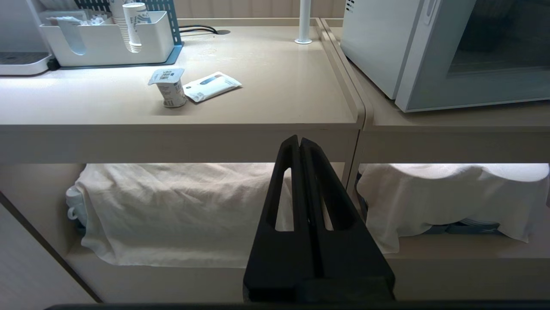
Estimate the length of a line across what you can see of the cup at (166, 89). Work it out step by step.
Actual size ≈ 7.7 cm
Opposite edges: (165, 68), (168, 107)
Size in pixels = √((168 − 165)² + (107 − 68)²) = 39 px
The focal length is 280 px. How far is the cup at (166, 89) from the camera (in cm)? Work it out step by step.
Distance from the camera = focal length × actual size / size in pixels = 280 × 7.7 / 39 = 55.3 cm
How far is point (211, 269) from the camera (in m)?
0.870
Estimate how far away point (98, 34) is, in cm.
69.7
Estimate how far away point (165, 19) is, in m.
0.782
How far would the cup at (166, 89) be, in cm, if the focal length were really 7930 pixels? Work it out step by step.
Distance from the camera = focal length × actual size / size in pixels = 7930 × 7.7 / 39 = 1565.7 cm
